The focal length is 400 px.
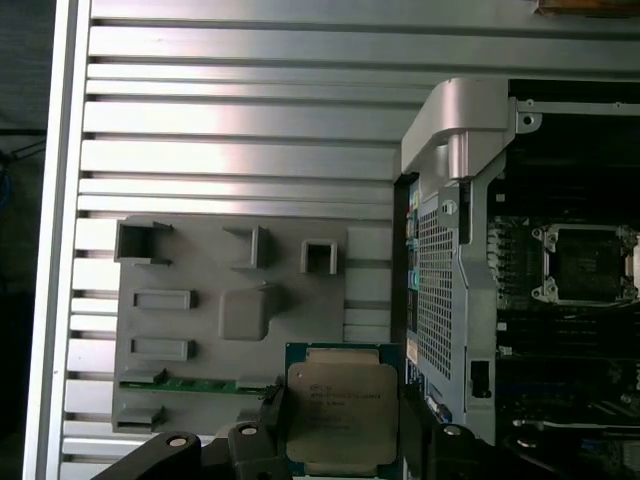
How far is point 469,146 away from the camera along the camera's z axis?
222mm

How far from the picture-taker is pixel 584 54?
15.50 inches

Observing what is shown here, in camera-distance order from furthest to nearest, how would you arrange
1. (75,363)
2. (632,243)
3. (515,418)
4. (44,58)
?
(44,58) > (75,363) > (632,243) > (515,418)

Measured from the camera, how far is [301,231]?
0.385 meters

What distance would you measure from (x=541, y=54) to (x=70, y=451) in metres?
0.609

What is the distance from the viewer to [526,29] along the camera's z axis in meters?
0.397

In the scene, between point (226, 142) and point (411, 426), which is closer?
point (411, 426)

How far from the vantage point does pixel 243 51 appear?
40.1cm

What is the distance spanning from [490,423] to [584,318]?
0.213 m

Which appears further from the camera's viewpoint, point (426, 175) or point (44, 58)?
point (44, 58)

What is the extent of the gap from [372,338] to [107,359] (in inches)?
10.25

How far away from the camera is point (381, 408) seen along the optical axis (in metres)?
0.150

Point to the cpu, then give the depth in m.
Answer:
[342, 405], 0.151 m

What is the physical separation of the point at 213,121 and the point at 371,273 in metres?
0.219

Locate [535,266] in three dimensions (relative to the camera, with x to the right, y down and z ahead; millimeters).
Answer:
(200, 21, 363)

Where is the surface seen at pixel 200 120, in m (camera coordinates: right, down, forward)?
(-0.118, -0.125, 0.399)

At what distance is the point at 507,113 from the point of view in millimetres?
220

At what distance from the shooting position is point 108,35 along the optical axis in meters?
0.406
